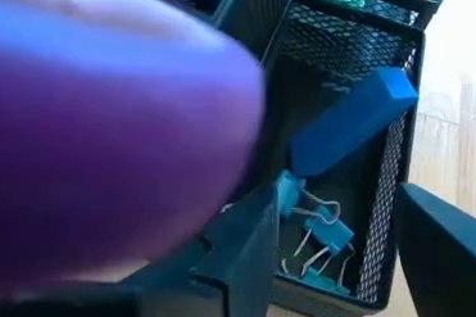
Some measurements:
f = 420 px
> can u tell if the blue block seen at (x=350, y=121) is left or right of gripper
Right.
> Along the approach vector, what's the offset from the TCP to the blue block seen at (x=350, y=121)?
0.038 m.
